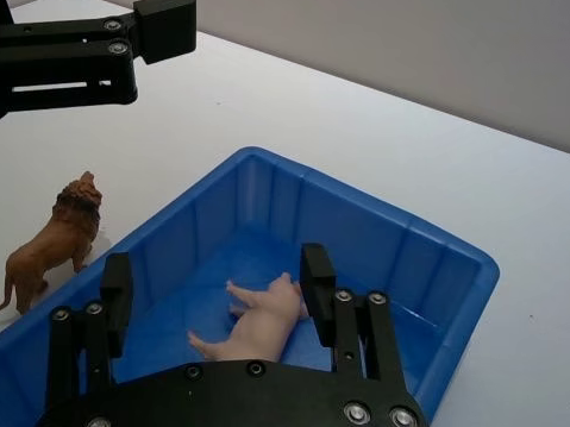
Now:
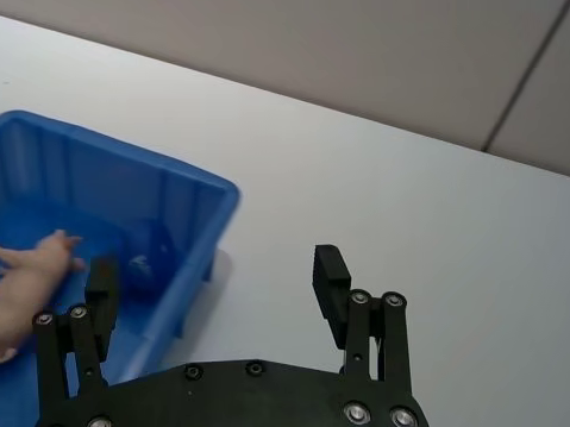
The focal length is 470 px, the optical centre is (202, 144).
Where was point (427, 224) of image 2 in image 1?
out of view
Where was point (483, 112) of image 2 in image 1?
out of view
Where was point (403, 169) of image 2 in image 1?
out of view
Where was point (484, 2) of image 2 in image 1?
out of view
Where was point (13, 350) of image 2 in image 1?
hidden
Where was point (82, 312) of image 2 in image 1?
on the gripper
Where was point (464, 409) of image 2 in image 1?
out of view
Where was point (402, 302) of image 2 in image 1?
on the gripper
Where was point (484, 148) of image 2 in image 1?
out of view
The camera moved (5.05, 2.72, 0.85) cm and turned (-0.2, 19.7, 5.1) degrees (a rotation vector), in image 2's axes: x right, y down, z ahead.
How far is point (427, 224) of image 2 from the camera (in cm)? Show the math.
Match in image 1: out of view, so can't triangulate
Estimated depth ≈ 39.2 cm
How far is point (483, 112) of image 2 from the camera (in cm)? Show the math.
Match in image 1: out of view, so can't triangulate
Estimated depth ≈ 47.7 cm
